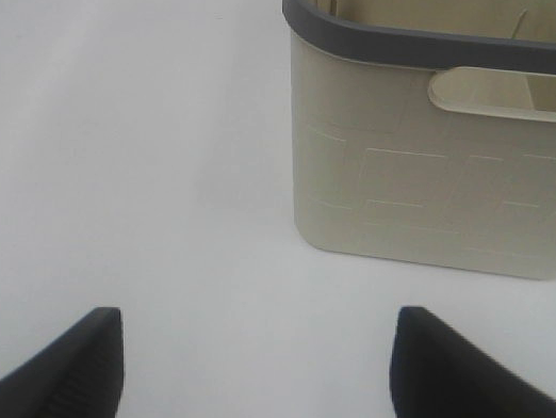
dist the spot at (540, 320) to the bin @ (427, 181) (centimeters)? 14.6 centimeters
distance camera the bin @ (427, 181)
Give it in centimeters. 33.0 centimeters
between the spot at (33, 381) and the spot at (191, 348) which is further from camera The spot at (191, 348)
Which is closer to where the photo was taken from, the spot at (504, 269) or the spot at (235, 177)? The spot at (504, 269)
